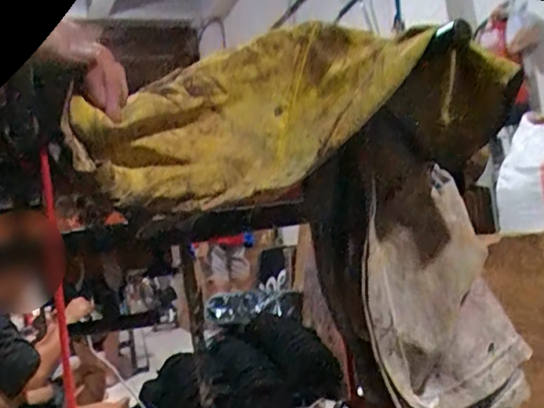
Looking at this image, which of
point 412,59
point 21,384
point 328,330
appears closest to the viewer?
point 412,59

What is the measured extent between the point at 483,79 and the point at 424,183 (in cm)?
9.4

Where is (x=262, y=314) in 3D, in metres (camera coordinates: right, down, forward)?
(-0.042, 0.493, 2.555)

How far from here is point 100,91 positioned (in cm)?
37.9

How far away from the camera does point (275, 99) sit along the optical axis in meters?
0.41

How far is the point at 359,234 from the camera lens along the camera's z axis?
41.1cm

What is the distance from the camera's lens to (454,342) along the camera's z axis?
1.296 feet

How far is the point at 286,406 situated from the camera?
2320mm

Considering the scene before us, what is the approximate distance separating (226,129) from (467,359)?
23.1 cm

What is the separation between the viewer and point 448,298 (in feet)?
1.24

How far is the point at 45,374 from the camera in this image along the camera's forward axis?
2.13 metres

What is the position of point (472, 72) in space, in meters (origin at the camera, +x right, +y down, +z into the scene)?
(0.118, -0.077, 0.337)

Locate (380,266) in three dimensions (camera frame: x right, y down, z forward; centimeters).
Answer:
(7.5, 4.3, 39.4)

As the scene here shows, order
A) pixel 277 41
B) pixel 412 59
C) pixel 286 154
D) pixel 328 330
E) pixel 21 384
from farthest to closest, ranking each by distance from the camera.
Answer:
1. pixel 328 330
2. pixel 21 384
3. pixel 277 41
4. pixel 286 154
5. pixel 412 59

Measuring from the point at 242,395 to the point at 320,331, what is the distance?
0.42 meters

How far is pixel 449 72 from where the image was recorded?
34.9 cm

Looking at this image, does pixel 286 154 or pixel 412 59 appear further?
pixel 286 154

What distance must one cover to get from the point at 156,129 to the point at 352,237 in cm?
16.1

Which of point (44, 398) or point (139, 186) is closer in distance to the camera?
point (139, 186)

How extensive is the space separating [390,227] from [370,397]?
6.57 inches

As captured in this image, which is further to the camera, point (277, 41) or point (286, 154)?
point (277, 41)

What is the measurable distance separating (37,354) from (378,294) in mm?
1900

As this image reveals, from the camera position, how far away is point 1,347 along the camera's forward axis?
1.91 metres
